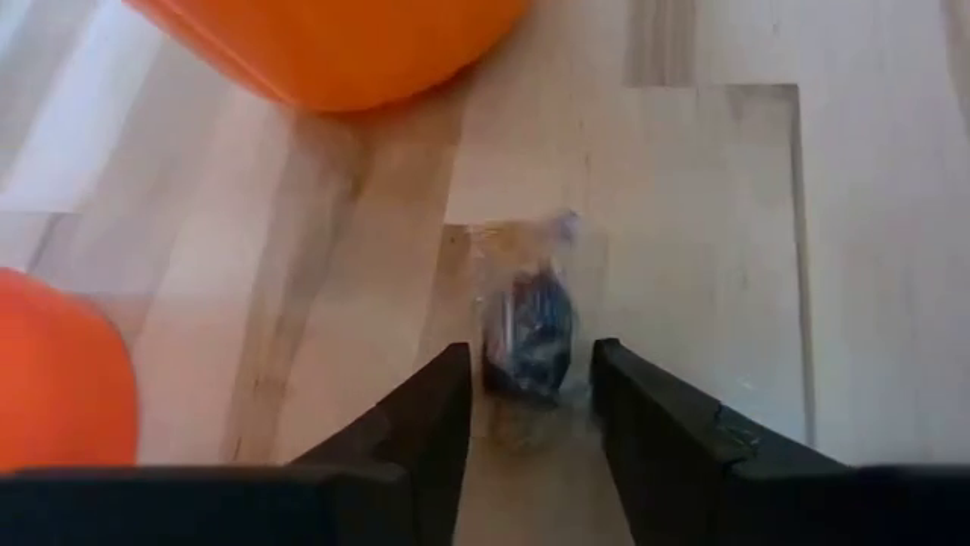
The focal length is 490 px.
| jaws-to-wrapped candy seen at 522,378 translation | 0.1 inches to the left; 0.0 inches down; 0.2 inches back |
